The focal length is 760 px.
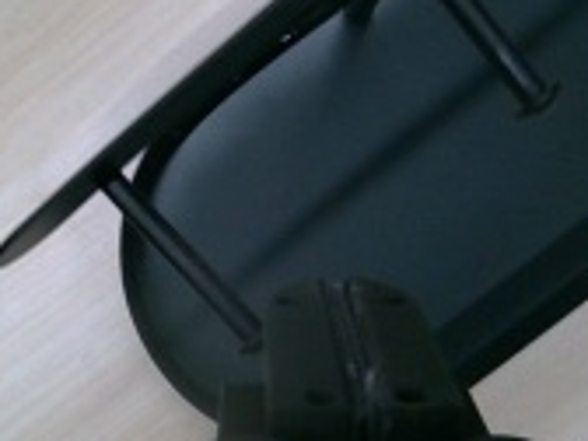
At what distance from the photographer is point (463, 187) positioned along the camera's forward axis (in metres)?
0.315

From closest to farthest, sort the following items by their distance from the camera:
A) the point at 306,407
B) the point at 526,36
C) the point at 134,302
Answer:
1. the point at 306,407
2. the point at 134,302
3. the point at 526,36

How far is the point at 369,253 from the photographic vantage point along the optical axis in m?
0.315

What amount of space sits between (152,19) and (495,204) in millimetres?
158

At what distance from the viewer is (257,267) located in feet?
1.025

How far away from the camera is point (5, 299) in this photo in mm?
310

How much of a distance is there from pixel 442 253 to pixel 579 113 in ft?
0.257

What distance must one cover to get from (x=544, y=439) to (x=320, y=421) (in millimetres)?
267

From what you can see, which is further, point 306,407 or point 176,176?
point 176,176

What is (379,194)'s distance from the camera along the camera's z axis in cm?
31.4

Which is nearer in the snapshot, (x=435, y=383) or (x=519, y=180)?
(x=435, y=383)

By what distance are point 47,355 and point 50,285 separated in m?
0.030

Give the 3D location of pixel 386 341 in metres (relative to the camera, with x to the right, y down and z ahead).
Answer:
(0.011, 0.015, 0.094)

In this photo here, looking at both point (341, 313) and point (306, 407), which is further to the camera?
point (341, 313)

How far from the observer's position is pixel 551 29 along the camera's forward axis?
31.6 centimetres

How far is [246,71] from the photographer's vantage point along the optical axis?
0.309 meters

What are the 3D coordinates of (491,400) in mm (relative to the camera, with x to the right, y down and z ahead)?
(83, 76, 316)

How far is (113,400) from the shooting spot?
31.1 centimetres

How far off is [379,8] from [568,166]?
0.099m

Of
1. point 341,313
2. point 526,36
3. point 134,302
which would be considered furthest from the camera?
point 526,36

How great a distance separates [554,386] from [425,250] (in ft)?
0.262

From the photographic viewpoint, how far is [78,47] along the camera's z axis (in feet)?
1.024

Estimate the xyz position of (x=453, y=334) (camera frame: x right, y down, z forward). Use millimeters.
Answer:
(66, 48, 316)
